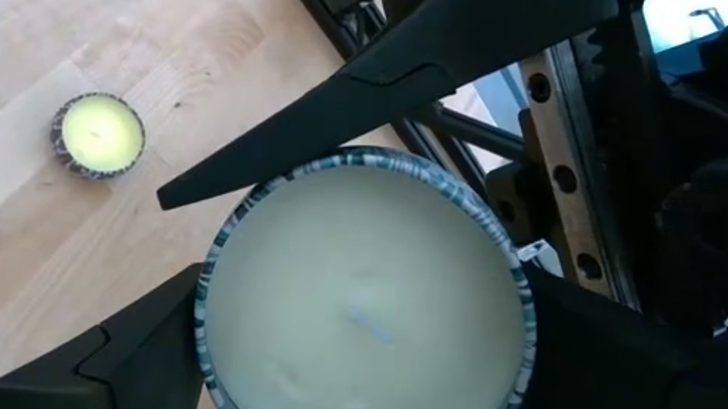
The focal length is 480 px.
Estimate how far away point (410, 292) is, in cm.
8.7
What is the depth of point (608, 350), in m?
0.07
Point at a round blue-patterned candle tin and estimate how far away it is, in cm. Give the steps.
Location: (367, 322)
Opposite edges: (196, 300), (531, 300)
Size in pixels = 531 - 196 = 335 px
True size ≈ 5.9 cm
Distance from the camera = focal length × true size / size in pixels = 480 × 5.9 / 335 = 8.5 cm
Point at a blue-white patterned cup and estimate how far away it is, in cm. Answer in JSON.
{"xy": [354, 157], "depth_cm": 8.2}
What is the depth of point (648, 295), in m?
0.11
